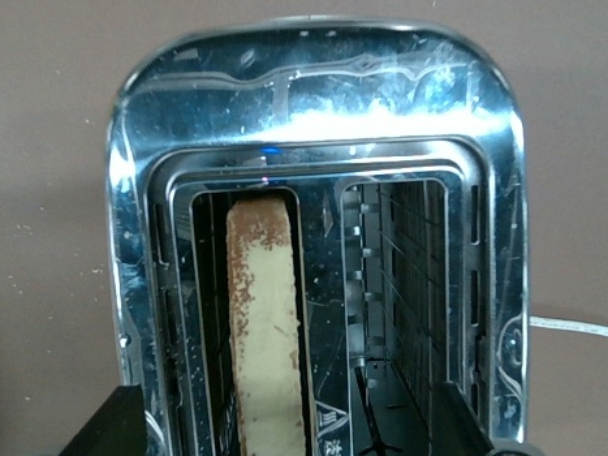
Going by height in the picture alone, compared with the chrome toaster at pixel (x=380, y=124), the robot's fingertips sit lower.
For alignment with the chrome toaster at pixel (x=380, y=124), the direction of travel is right.
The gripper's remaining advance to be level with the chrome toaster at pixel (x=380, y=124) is 1.6 cm.
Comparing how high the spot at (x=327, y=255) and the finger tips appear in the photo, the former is higher.
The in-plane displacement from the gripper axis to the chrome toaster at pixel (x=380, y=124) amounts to 3.1 cm to the right and 8.7 cm up.
